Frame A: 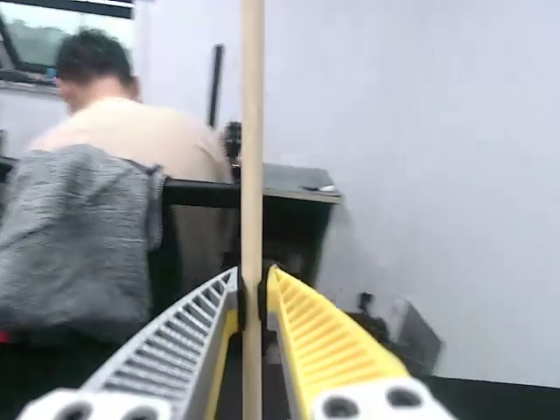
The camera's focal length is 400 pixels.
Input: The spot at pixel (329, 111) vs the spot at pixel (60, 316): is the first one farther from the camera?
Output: yep
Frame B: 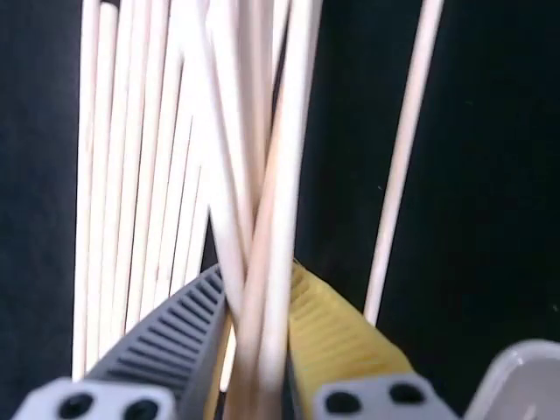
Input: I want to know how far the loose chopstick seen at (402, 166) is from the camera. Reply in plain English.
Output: Looks like 0.15 m.
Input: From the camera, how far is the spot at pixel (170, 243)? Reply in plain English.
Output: Maybe 0.15 m.
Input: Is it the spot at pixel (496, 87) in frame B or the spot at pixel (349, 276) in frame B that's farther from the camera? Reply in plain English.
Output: It's the spot at pixel (349, 276) in frame B.
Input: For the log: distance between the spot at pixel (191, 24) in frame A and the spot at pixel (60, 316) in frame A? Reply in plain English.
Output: The distance is about 1.00 m.
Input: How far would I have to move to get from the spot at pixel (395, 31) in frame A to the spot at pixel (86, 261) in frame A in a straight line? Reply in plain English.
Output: My estimate is 1.15 m.
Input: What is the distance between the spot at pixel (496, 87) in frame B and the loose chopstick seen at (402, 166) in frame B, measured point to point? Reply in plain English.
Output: ~0.04 m
